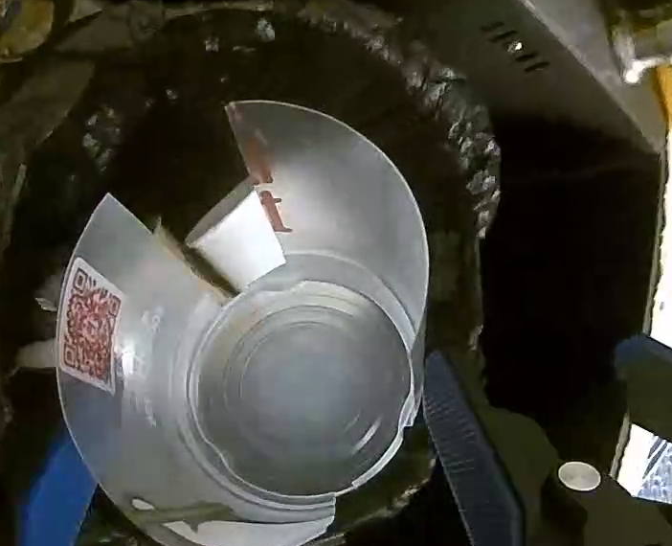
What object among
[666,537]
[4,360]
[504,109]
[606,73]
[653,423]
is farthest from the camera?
[504,109]

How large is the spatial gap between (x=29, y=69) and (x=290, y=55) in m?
0.13

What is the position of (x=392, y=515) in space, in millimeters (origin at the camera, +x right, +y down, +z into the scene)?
(29, 115, 264)

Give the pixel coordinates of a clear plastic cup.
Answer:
[266, 384]

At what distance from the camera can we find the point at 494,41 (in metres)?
0.27

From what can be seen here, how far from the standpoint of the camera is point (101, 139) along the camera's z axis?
10.61 inches

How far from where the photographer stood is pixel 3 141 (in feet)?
0.50

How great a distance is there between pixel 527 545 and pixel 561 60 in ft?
0.83

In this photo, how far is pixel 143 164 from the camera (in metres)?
0.29

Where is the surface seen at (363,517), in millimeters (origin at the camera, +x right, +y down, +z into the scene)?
(14, 111, 253)

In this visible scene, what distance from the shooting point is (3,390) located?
6.19 inches

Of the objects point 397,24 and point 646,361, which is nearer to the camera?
point 646,361

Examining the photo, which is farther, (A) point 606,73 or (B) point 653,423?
(A) point 606,73

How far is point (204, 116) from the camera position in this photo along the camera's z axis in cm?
29.1

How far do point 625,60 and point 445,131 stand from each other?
0.12 metres

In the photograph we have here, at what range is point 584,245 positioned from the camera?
35.0cm

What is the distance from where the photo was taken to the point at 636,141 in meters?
0.32

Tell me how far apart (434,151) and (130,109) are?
0.15 meters
